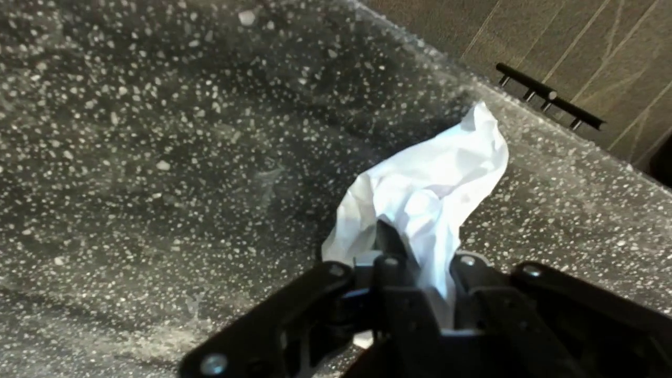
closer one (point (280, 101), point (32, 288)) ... Point (280, 101).
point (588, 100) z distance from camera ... 1036 mm.
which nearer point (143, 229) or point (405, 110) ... Point (405, 110).
